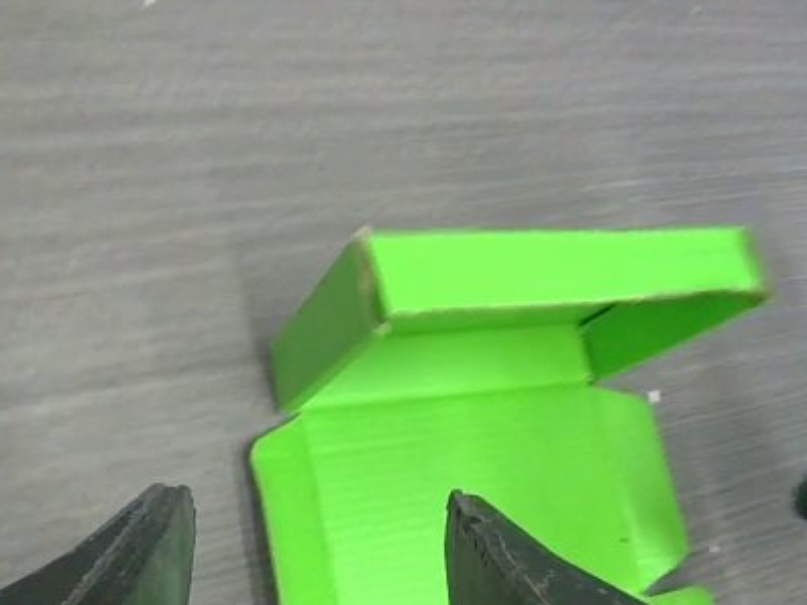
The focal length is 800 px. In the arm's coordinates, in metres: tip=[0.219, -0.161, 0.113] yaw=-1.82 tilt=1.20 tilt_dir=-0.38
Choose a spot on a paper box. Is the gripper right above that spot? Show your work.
Paper box: pixel (441, 363)
Going straight down, the gripper lands at: (212, 566)
Error right in the picture ≈ 0.077 m
Error up in the picture ≈ 0.072 m
Picture right, in the arm's axes = (cos(yaw), sin(yaw)) = (cos(-1.82), sin(-1.82)) = (-0.247, -0.969)
Picture up, in the arm's axes = (-sin(yaw), cos(yaw)) = (0.969, -0.247)
Move = error right * picture right + error up * picture up = 0.077 * (-0.247, -0.969) + 0.072 * (0.969, -0.247) = (0.051, -0.092) m
New position = tip + move = (0.219, -0.161) + (0.051, -0.092) = (0.270, -0.253) m
Distance to move = sqrt(0.051^2 + (-0.092)^2) = 0.105 m
Lined up (within 0.02 m)? 0.105 >= 0.02, so no
